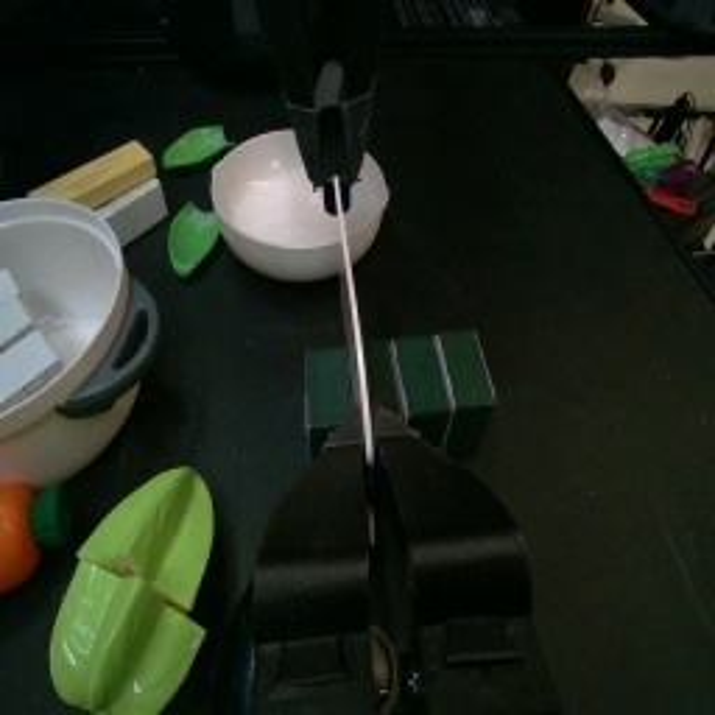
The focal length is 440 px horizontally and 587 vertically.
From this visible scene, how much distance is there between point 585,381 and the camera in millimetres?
289

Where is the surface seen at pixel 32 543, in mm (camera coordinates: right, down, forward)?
(-147, 62, 195)

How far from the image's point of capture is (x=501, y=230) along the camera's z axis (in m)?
0.36

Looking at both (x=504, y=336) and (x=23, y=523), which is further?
(x=504, y=336)

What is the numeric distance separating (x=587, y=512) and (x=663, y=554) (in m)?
0.04

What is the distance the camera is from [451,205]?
1.235ft

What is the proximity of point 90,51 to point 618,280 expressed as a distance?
1.847 feet

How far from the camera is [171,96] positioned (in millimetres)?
451

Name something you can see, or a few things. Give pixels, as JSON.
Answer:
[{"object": "sushi roll", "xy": [397, 386]}, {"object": "knife", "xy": [347, 252]}, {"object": "white bowl", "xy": [291, 202]}]

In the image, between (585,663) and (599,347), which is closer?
(585,663)

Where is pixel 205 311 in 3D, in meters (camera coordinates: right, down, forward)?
(-0.105, -0.025, 0.299)

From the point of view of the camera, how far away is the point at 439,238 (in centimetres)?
35.3

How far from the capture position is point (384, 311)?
312mm

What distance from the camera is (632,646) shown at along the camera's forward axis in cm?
20.9

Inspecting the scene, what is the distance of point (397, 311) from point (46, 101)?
1.308 feet

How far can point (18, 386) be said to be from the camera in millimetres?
213

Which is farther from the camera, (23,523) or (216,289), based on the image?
(216,289)

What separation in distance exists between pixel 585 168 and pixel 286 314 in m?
0.31
